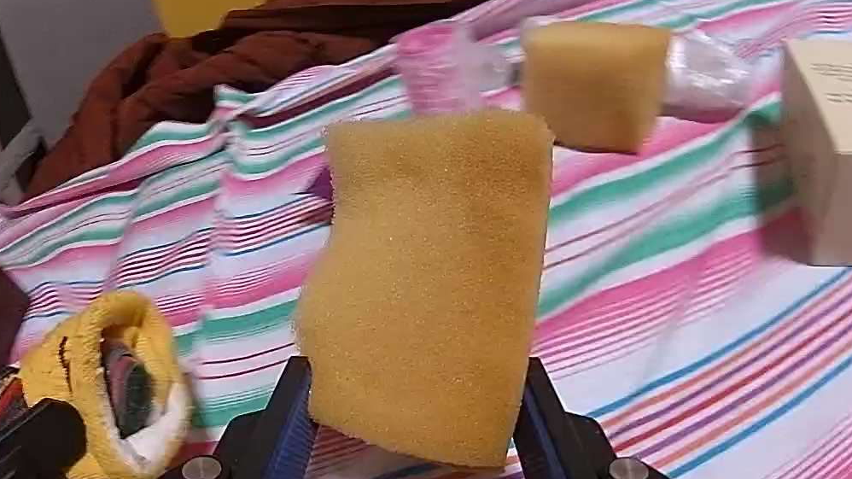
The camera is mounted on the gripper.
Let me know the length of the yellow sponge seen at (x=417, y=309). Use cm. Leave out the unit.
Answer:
7.1
